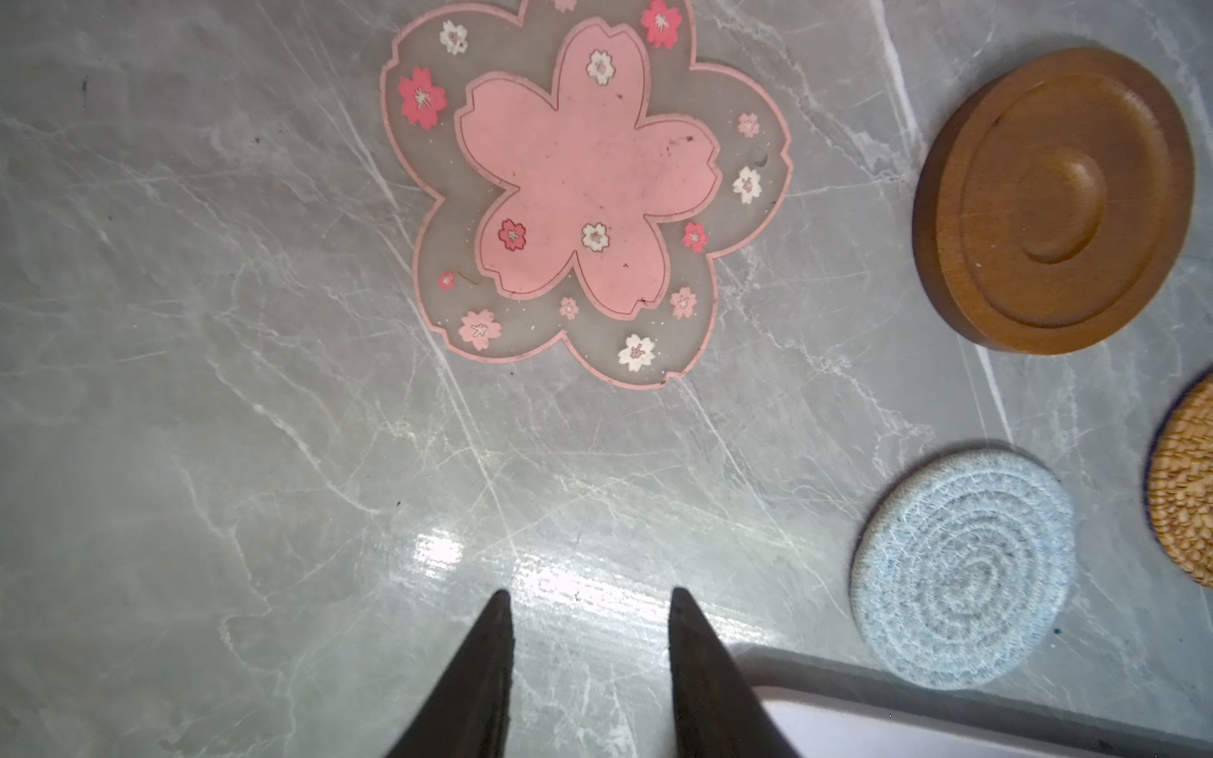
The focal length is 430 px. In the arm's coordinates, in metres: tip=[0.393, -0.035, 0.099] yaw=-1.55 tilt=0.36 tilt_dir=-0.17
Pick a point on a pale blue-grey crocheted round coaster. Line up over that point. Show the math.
Pale blue-grey crocheted round coaster: at (962, 572)
Spot straight below the gripper: (572, 477)
Gap right in the picture ≈ 0.176 m
Gap up in the picture ≈ -0.045 m
Picture right, in the arm's axes = (cos(yaw), sin(yaw)) = (cos(-1.55), sin(-1.55)) = (0.021, -1.000)
Picture up, in the arm's axes = (-sin(yaw), cos(yaw)) = (1.000, 0.021)
Move = gap right × picture right + gap up × picture up = 0.176 × (0.021, -1.000) + (-0.045) × (1.000, 0.021) = (-0.041, -0.177) m
Goal = tip + move = (0.393, -0.035) + (-0.041, -0.177) = (0.352, -0.212) m
Distance to move = √((-0.041)² + (-0.177)²) = 0.182 m
Lined up to begin with (within 0.02 m)? 0.182 ≥ 0.02, so no
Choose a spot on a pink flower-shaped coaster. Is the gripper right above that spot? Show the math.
Pink flower-shaped coaster: at (600, 162)
Spot straight below the gripper: (572, 477)
Gap right in the picture ≈ 0.010 m
Gap up in the picture ≈ 0.118 m
Picture right, in the arm's axes = (cos(yaw), sin(yaw)) = (cos(-1.55), sin(-1.55)) = (0.021, -1.000)
Picture up, in the arm's axes = (-sin(yaw), cos(yaw)) = (1.000, 0.021)
Move = gap right × picture right + gap up × picture up = 0.010 × (0.021, -1.000) + 0.118 × (1.000, 0.021) = (0.118, -0.008) m
Goal = tip + move = (0.393, -0.035) + (0.118, -0.008) = (0.511, -0.043) m
Distance to move = √(0.118² + (-0.008)²) = 0.118 m
Lined up (within 0.02 m)? 0.118 ≥ 0.02, so no
